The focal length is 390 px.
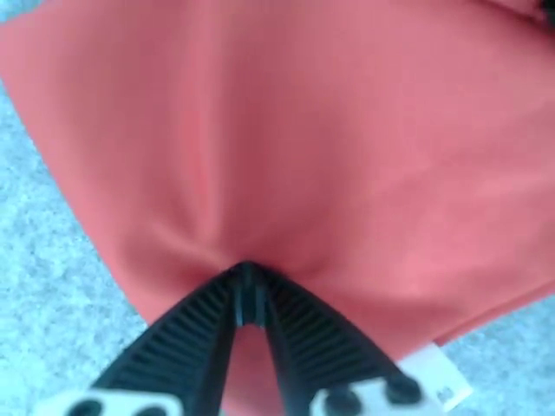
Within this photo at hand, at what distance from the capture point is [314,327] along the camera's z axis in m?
0.098

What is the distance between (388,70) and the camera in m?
0.110

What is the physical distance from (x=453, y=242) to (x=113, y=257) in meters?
0.104

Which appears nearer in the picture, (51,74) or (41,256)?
(51,74)

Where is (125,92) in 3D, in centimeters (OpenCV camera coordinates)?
(-4.3, -3.3, 11.2)

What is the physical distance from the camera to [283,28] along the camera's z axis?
10.8 centimetres

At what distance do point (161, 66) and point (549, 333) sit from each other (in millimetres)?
161

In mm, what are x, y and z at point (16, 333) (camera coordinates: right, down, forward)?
(-98, 47, 148)

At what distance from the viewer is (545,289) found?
0.119m

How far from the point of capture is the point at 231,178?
11.6cm

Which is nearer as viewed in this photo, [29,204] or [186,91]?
[186,91]

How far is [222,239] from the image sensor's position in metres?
0.120

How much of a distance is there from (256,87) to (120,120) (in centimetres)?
4.0

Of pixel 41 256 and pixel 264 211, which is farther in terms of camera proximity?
pixel 41 256

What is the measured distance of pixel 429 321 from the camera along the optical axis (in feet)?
0.395

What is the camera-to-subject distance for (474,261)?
0.388 ft

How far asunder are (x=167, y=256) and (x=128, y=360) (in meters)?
0.038

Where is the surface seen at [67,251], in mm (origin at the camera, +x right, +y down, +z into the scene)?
(-74, 15, 140)

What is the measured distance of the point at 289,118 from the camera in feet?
0.372
